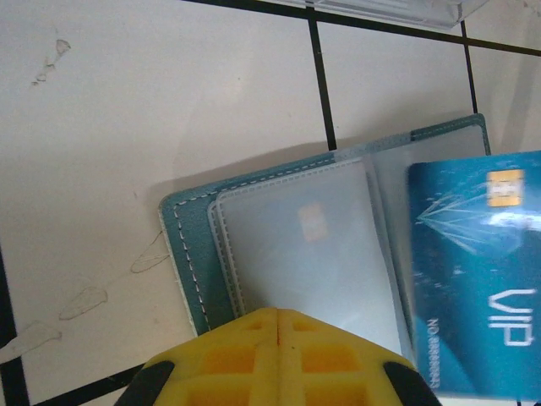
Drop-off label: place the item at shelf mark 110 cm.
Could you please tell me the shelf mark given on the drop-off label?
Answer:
110 cm
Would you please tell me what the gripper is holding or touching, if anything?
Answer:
The gripper's yellow fingers look closed with nothing visibly held between them, though they overlap the card holder in view.
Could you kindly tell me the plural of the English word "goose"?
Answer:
Geese
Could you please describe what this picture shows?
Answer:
A yellow gripper is at the bottom edge of the view, in front of an open teal card holder with clear sleeves and a blue card, all on a pale tiled surface with dark lines.
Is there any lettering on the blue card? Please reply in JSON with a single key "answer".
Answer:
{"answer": "yes"}
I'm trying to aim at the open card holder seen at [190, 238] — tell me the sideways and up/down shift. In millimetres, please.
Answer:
left by 22 millimetres, then up by 25 millimetres
